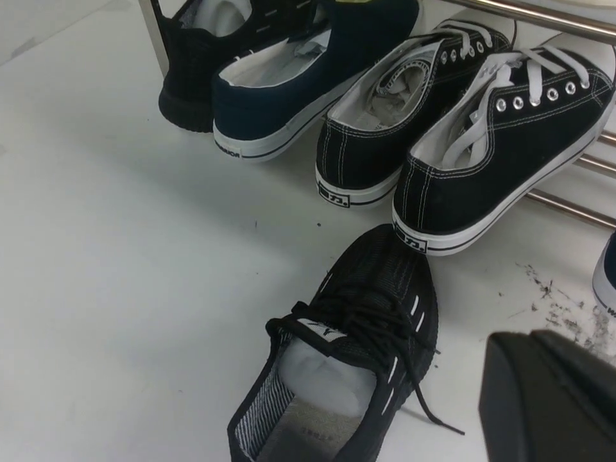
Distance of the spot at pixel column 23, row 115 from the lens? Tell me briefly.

About 73.9 cm.

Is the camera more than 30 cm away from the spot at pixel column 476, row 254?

yes

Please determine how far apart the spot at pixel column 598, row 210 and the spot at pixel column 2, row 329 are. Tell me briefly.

Around 55.8 cm.

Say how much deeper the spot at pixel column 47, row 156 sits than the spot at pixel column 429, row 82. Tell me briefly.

21.8 cm farther.

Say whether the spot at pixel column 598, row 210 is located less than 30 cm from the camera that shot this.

no

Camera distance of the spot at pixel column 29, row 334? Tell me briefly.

About 50.5 cm.

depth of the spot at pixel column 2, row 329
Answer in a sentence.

The depth is 51.1 cm.

